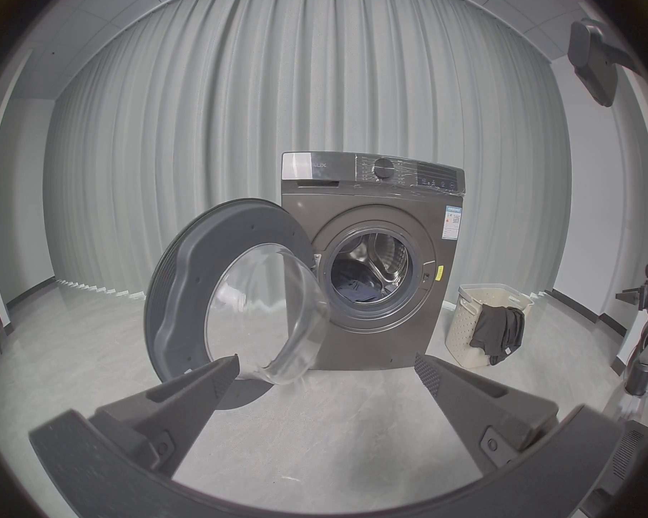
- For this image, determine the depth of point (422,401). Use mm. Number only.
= 558
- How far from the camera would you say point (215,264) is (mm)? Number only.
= 249
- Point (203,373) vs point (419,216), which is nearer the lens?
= point (203,373)
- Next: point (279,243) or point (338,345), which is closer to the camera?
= point (279,243)
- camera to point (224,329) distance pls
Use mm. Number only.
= 263
